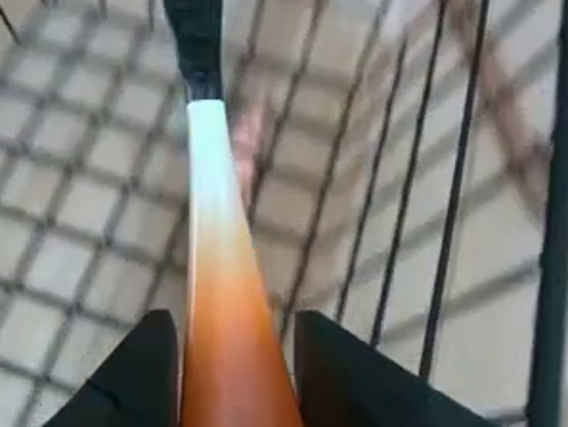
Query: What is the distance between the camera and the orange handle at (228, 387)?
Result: about 3.3 inches
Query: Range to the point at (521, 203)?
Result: about 11.4 inches
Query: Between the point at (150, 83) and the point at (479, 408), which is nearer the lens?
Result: the point at (479, 408)
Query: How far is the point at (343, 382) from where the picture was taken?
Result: about 3.2 inches
